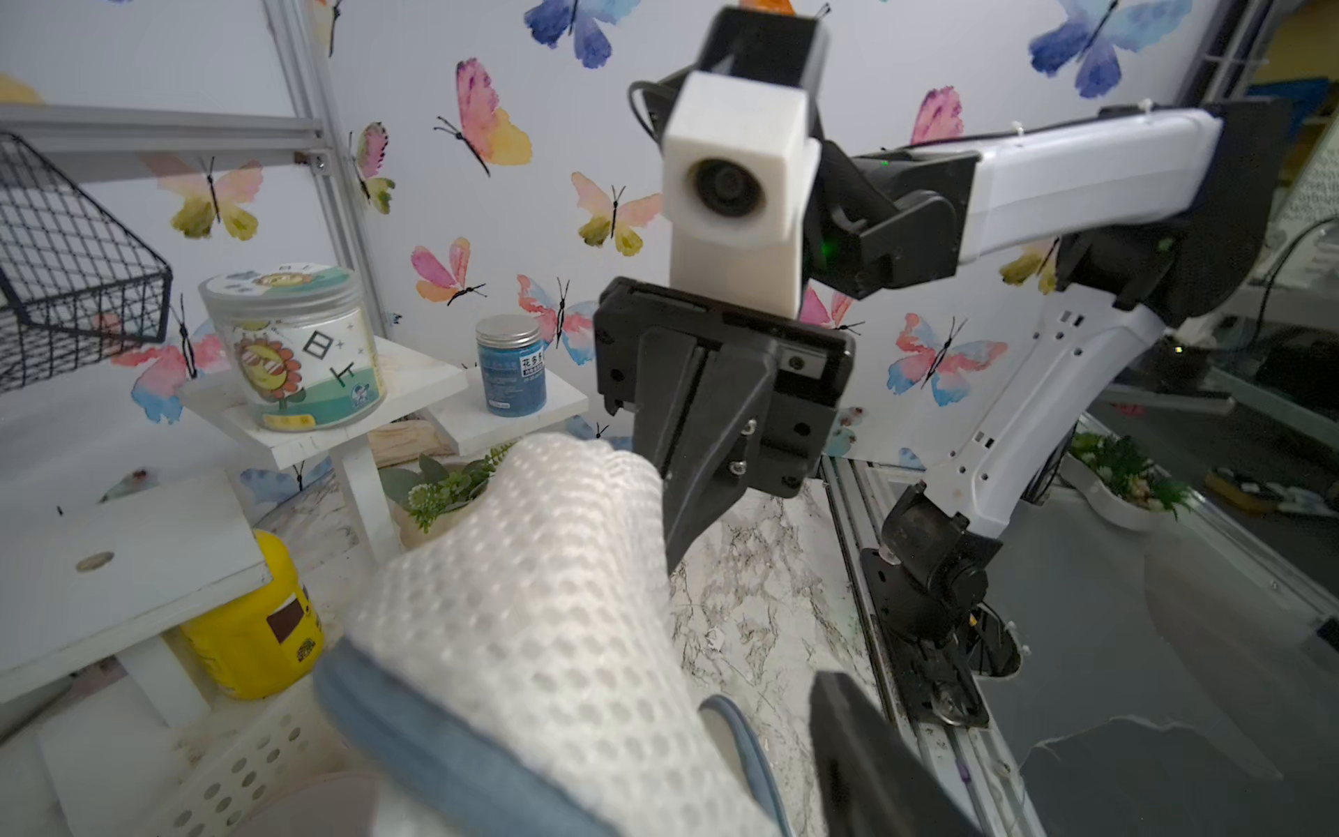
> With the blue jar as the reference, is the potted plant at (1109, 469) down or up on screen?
Down.
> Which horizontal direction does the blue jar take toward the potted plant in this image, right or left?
Right.
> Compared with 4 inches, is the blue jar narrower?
Yes.
